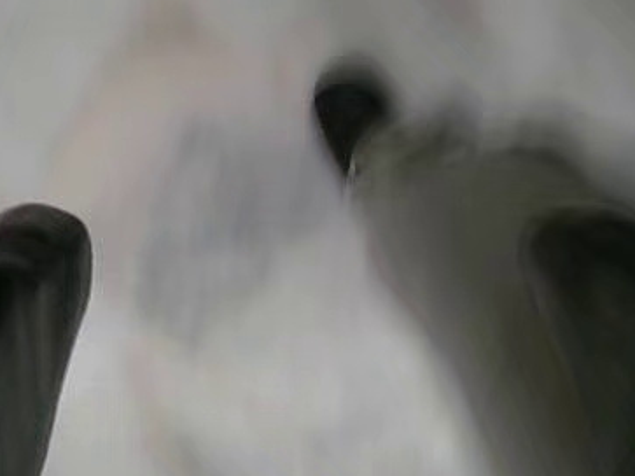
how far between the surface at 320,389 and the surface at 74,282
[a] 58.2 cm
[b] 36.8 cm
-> a
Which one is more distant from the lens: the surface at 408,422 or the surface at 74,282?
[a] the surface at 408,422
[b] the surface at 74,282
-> a
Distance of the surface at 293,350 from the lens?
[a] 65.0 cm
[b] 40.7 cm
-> a
